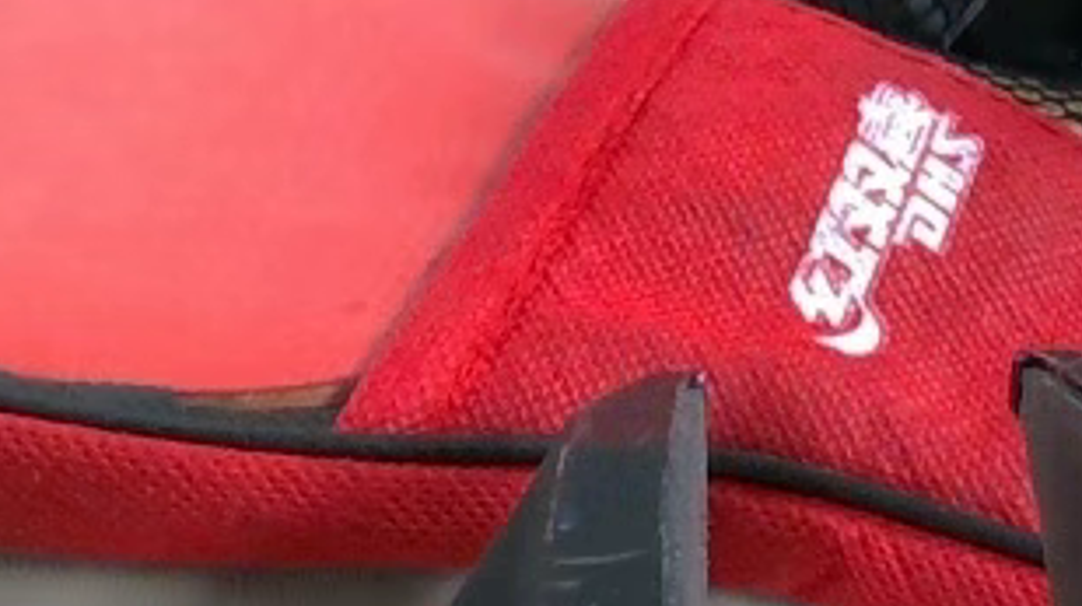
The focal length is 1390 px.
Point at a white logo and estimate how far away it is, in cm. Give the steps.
Pixel: (908, 166)
Edge pixels: (828, 204), (943, 247)
Size in pixels = sqrt((943 - 828)^2 + (247 - 204)^2) = 123 px
Actual size: about 1.4 cm
Depth = focal length * actual size / size in pixels = 1390 * 1.4 / 123 = 15.8 cm
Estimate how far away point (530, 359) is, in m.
0.13
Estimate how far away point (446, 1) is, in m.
0.18
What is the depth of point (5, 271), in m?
0.14
